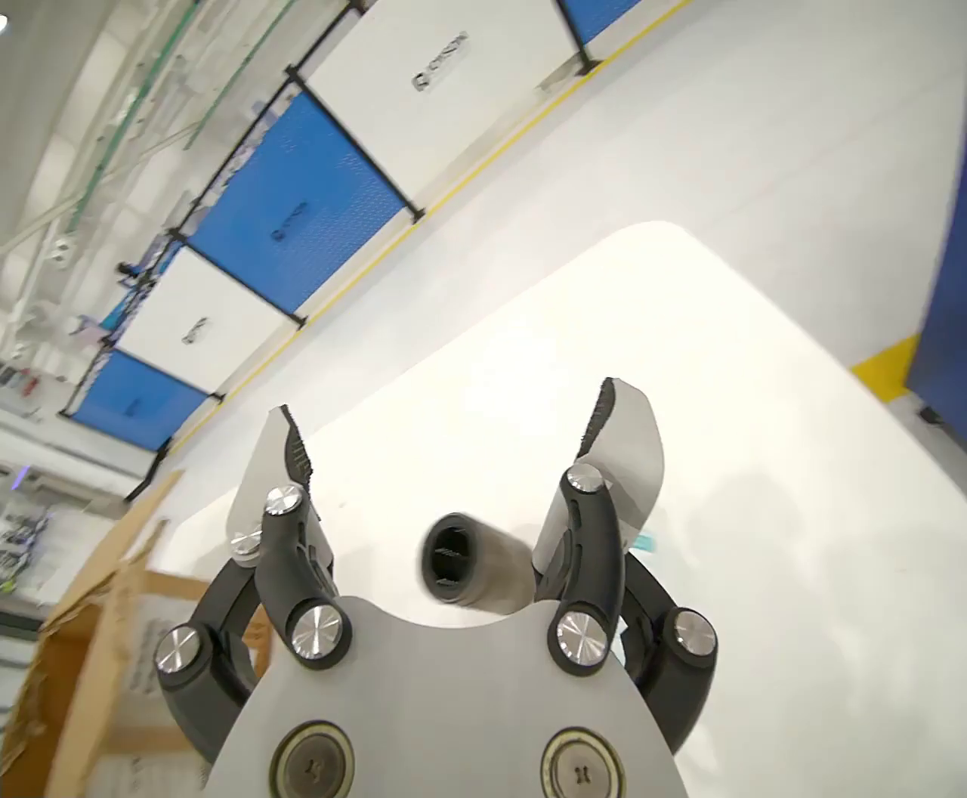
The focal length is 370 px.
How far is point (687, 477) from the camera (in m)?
0.223
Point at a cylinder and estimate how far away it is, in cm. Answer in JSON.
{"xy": [471, 564], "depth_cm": 20.2}
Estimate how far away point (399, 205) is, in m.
2.634
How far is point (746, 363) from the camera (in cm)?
23.1
